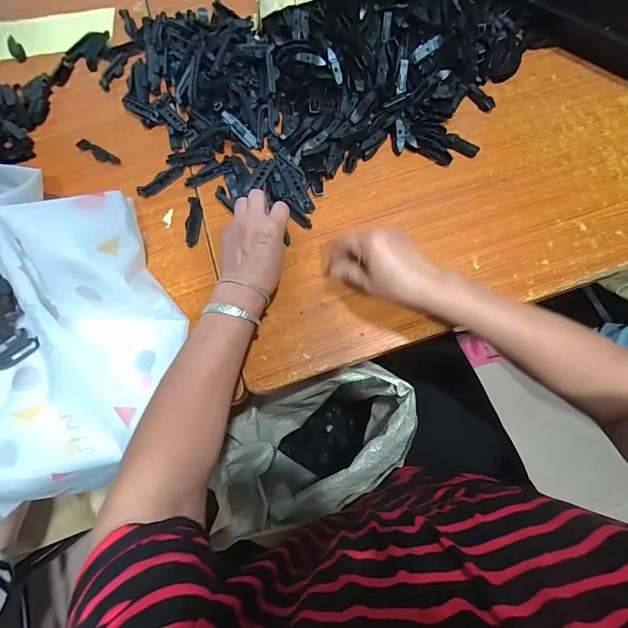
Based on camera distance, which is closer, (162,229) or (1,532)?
(162,229)

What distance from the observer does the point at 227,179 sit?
506 millimetres

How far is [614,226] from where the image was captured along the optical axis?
42.9cm

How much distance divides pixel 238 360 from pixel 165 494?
132 mm

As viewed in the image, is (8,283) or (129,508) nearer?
(129,508)

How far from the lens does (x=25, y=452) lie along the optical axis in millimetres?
426

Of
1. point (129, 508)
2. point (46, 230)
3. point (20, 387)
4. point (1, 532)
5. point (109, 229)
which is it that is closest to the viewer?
point (129, 508)

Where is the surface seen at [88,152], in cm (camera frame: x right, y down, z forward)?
(-34.6, -25.0, 54.8)

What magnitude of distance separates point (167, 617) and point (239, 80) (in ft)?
1.891

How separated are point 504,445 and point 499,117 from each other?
19.53 inches

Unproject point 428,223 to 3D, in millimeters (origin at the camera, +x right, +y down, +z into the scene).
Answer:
(161, -127, 461)

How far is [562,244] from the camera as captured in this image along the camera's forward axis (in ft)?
1.408

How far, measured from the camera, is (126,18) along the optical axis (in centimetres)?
61.3

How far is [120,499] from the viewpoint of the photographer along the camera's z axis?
267 mm

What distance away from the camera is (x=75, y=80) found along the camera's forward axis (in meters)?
0.595

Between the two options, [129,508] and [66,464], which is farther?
[66,464]

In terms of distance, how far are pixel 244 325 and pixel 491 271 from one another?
0.323 meters

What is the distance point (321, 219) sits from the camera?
1.569 ft

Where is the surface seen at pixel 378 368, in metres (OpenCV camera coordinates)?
(0.097, 0.080, 0.496)

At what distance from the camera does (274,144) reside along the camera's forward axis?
0.505 m

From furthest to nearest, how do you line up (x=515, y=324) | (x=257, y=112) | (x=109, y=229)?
1. (x=257, y=112)
2. (x=109, y=229)
3. (x=515, y=324)

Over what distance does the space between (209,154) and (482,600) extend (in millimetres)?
580

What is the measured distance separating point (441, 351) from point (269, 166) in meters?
0.405
